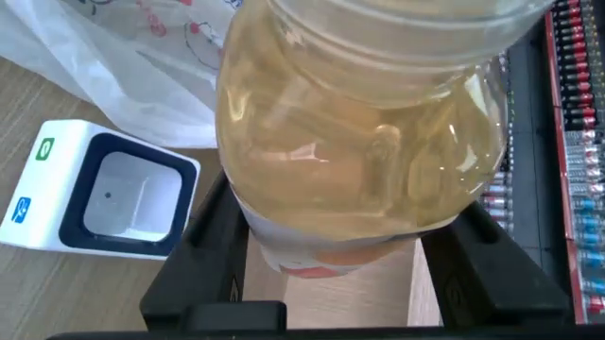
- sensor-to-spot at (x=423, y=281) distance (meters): 0.234
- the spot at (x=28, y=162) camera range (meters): 0.223
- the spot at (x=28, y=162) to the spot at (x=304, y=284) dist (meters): 0.333
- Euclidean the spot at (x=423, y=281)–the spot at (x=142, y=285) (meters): 0.257
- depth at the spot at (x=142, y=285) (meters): 0.296
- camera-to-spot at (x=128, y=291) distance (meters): 0.286
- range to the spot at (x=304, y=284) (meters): 0.428
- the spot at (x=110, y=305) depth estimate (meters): 0.273
